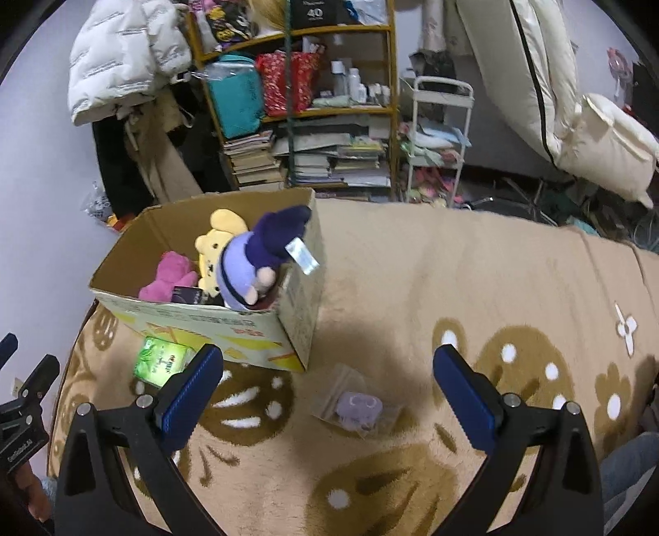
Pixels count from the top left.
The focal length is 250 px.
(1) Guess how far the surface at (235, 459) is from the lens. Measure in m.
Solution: roughly 0.185 meters
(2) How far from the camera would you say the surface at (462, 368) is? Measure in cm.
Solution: roughly 8.1 centimeters
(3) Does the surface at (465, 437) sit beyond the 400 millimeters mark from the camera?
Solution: no
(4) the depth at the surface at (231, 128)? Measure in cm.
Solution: roughly 78.8 centimeters
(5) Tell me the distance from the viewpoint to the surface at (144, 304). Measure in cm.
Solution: roughly 16.6 centimeters
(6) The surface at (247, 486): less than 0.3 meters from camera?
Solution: yes
